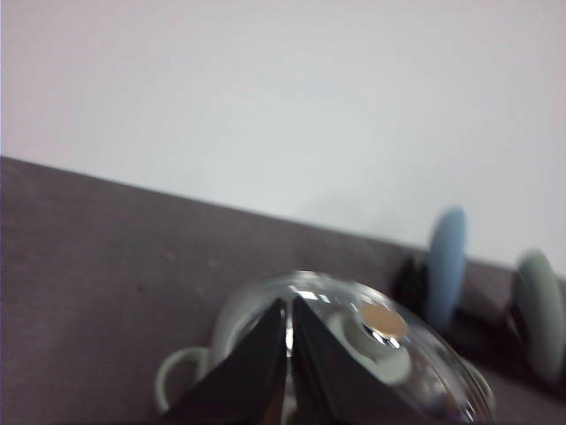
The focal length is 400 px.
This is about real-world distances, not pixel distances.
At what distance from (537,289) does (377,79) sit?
1.422 ft

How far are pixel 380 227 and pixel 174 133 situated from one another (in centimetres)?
48.0

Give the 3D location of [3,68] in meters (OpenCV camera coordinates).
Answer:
(-0.456, -0.225, 0.630)

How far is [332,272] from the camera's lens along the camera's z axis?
732 mm

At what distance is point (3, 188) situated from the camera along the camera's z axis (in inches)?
24.62

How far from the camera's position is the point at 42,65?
0.64 m

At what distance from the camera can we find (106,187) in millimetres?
731

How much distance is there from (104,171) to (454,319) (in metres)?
0.68

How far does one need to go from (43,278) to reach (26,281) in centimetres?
1.8

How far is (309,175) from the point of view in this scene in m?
0.81

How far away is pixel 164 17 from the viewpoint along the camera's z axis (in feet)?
2.08

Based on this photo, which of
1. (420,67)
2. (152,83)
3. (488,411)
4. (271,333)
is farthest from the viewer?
(420,67)

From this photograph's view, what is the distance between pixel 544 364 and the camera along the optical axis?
593mm

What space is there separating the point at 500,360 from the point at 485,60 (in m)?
0.53

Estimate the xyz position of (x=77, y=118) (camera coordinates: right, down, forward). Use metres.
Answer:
(-0.368, -0.159, 0.684)

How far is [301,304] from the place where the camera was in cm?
12.1

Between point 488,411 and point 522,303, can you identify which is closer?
point 488,411

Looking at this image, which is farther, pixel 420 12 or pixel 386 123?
pixel 386 123

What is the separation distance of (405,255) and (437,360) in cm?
51.5

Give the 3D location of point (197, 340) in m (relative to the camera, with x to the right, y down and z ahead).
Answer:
(-0.118, 0.156, 0.490)

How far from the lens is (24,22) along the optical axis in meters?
0.61

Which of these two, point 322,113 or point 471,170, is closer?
point 322,113

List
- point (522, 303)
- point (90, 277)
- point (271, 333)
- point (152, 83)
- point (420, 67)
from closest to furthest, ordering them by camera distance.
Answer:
point (271, 333), point (90, 277), point (522, 303), point (152, 83), point (420, 67)
